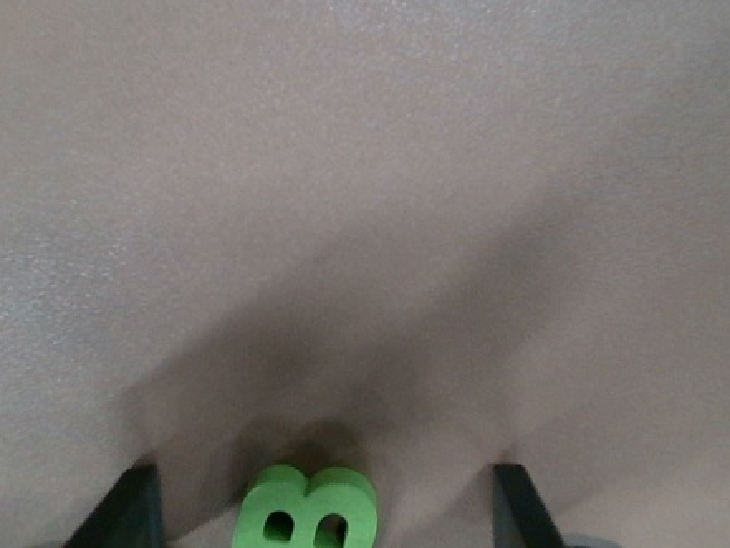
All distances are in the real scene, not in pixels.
What's the straight distance from the spot at <421, 113> over to the spot at <96, 45>? 68 millimetres
Distance of the spot at <318, 173> relative to the spot at <527, 25>? 52 millimetres
does the spot at <96, 45> sit further than 200 millimetres away from the lens
Yes or no? no
Camera distance of the spot at <527, 25>? 129 millimetres
